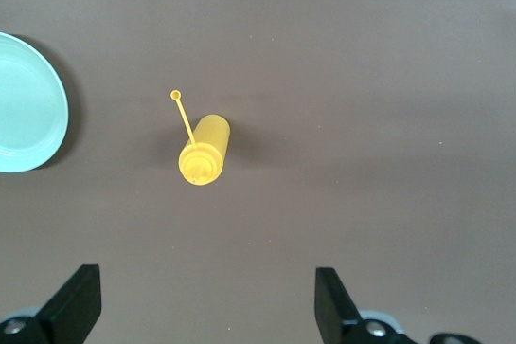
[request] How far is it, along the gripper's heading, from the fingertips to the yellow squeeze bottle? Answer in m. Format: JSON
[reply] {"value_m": 0.218}
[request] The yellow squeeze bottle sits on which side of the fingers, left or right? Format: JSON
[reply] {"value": "left"}
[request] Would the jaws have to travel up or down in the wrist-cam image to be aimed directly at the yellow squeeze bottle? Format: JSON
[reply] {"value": "up"}
